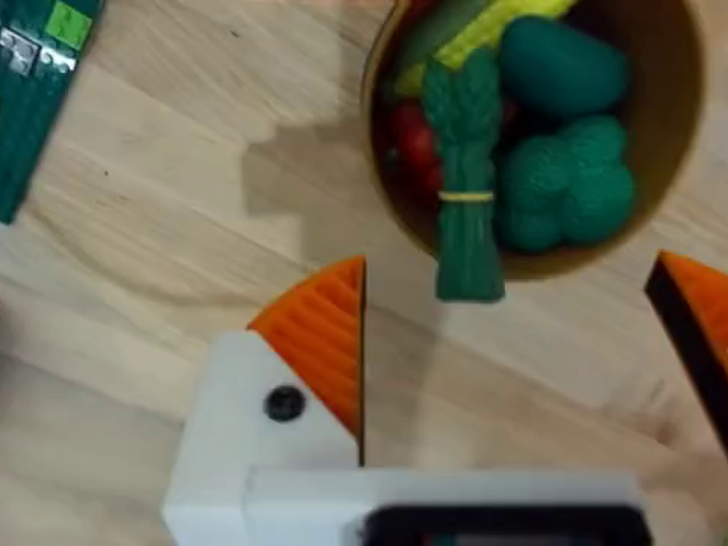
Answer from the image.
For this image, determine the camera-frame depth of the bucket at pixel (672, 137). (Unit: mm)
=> 237
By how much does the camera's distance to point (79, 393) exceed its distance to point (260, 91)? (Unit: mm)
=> 50
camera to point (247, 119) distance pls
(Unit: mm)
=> 285
